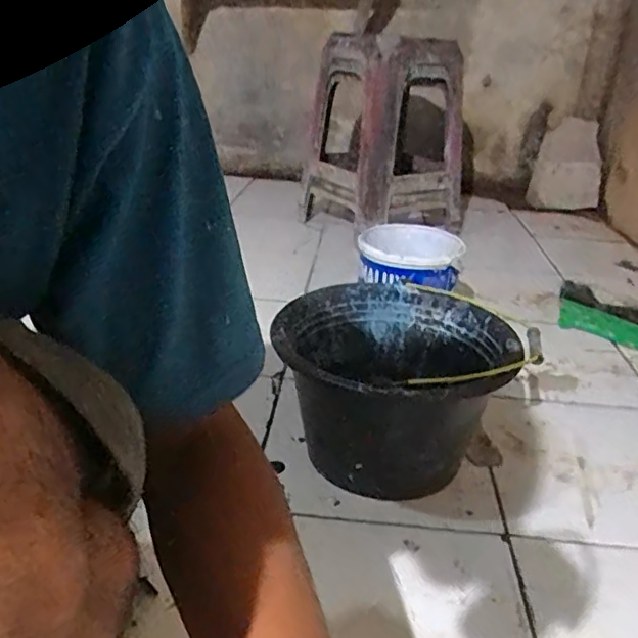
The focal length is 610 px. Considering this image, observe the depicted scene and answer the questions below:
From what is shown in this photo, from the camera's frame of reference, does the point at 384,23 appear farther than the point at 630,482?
Yes

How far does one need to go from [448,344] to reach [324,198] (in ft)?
3.248

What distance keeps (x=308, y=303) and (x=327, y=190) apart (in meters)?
0.907

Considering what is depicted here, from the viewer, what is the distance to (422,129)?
1.774 meters

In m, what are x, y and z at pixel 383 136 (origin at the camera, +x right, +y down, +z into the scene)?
(0.163, -0.459, 1.531)

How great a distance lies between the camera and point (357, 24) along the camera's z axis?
208.7 centimetres

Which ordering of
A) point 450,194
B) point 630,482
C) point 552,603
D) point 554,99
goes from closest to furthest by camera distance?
point 552,603 → point 630,482 → point 450,194 → point 554,99

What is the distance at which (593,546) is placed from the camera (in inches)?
27.06

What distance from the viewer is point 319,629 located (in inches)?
12.57

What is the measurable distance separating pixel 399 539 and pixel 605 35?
2.212 meters

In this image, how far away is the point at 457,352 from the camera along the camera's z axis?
0.859m

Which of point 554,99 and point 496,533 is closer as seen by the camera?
point 496,533

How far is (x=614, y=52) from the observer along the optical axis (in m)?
2.205

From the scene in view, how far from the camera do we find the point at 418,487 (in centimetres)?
73.2

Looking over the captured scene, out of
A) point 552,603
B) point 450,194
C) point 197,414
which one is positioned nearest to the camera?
point 197,414

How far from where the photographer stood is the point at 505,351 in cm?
77.8

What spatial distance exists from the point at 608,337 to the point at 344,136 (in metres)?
1.492

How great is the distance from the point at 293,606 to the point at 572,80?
227.2 cm

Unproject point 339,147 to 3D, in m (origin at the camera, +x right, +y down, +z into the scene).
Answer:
(0.083, -0.679, 2.415)

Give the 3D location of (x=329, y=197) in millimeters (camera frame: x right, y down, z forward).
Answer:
(30, -338, 1701)

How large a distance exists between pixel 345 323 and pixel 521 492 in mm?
331

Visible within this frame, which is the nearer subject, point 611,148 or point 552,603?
point 552,603

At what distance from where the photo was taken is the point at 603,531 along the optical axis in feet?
2.356
